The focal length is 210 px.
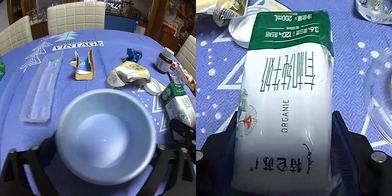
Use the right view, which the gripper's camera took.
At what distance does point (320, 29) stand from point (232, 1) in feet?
0.268

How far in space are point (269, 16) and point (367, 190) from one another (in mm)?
108

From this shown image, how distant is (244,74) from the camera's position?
0.349ft

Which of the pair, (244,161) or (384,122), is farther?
(384,122)

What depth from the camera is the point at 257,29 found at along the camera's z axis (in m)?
0.117

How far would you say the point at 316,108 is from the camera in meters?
0.094

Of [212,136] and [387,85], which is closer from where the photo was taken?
[212,136]

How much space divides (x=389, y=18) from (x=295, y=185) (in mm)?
151

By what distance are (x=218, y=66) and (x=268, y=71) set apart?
0.231ft

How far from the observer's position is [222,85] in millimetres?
148

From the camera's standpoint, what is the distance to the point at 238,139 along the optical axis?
0.094 metres

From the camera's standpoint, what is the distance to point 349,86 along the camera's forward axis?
0.461ft

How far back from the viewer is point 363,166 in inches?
3.02

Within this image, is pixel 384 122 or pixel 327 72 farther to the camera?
pixel 384 122

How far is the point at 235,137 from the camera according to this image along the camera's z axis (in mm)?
97

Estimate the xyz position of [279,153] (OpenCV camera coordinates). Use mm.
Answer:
(-6, 24, 88)

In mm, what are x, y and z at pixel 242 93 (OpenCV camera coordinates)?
(-26, -2, 102)

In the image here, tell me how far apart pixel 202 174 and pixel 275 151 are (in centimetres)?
3.3

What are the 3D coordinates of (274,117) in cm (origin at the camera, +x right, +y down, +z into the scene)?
(-0.8, 0.9, 9.3)

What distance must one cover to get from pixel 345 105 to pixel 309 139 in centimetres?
5.5

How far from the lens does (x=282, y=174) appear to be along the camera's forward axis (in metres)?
0.086

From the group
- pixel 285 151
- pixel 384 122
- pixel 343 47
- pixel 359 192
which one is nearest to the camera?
pixel 359 192

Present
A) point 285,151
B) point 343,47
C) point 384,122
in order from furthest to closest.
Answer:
point 343,47, point 384,122, point 285,151
